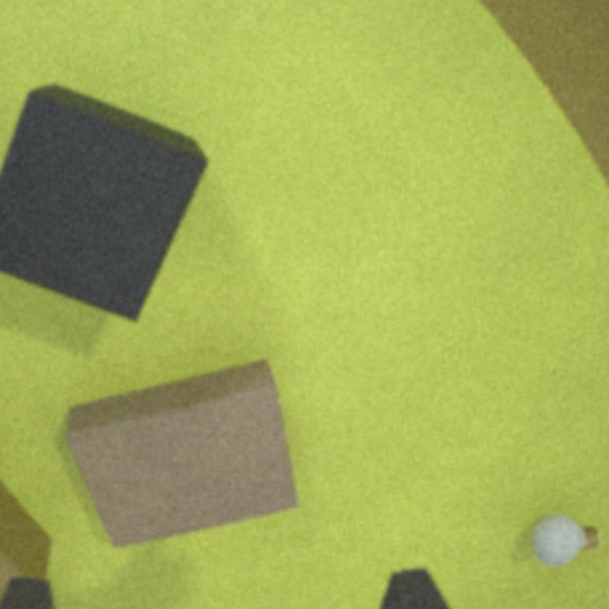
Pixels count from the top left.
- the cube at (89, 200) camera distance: 14.8cm
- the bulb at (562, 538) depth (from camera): 29.4cm
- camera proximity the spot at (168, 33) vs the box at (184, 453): the spot at (168, 33)
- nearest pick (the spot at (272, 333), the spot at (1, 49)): the spot at (1, 49)
